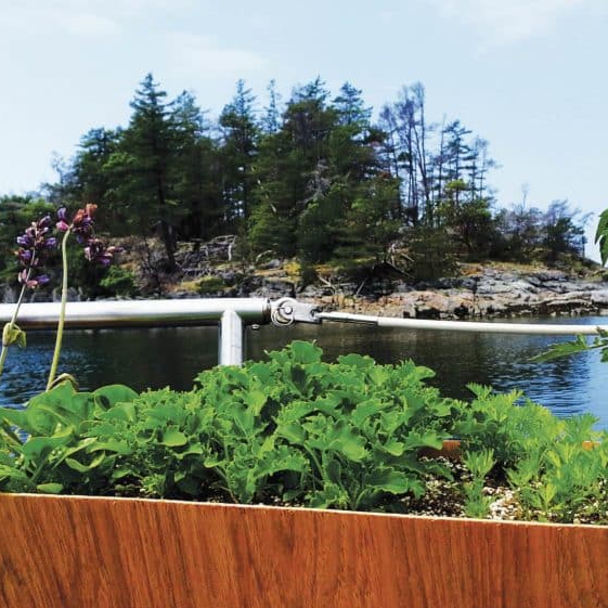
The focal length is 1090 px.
**Are the camera and pixel (x=155, y=424) separated by more than 60 centimetres? Reply YES or NO.**
YES

**Between pixel (x=587, y=567) and the purple flower at (x=34, y=250), how far is it?**
approx. 86.1 centimetres

**The purple flower at (x=34, y=250) is how far from the camera?**
approx. 143.6 centimetres

**Estimate the camera's range to pixel (x=587, y=567).**
approx. 95.9 centimetres

**Tell me: pixel (x=302, y=366) or pixel (x=418, y=537), which is nearer the camera?**
pixel (x=418, y=537)

**distance from pixel (x=155, y=424) to pixel (x=418, y=537)?**
approx. 31.6 centimetres

